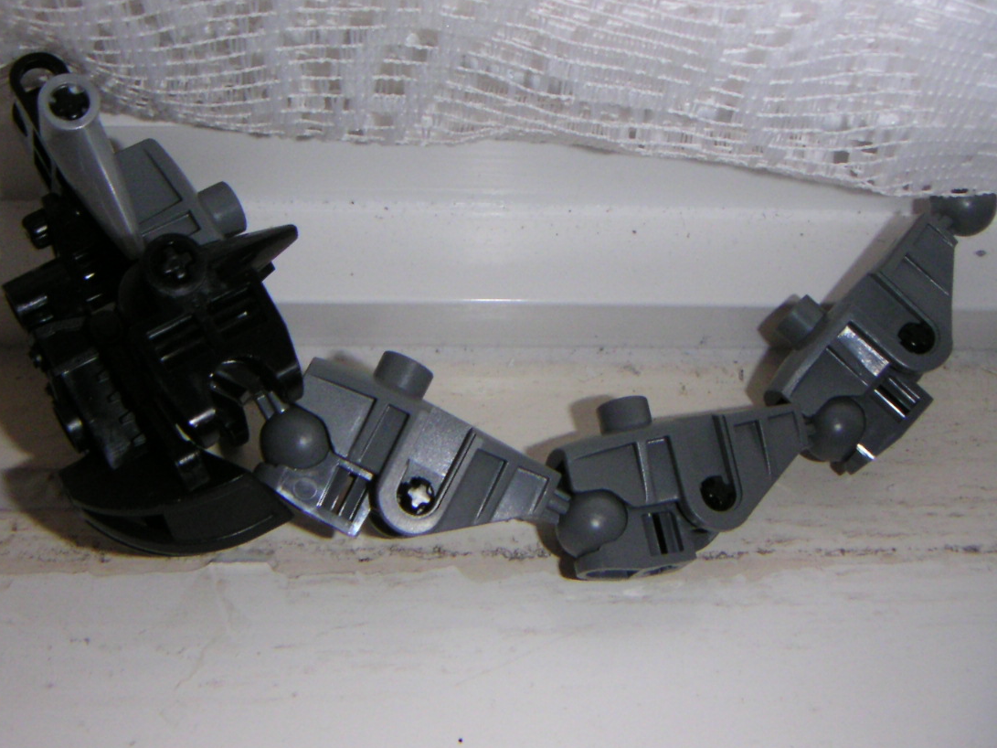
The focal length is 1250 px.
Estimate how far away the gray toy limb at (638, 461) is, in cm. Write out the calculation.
Opposite edges: (255, 475), (951, 293)
Actual span: about 11.1 cm
Span in pixels = sqrt((951 - 255)^2 + (475 - 293)^2) = 719 px
Depth = focal length * actual span / span in pixels = 1250 * 11.1 / 719 = 19.3 cm
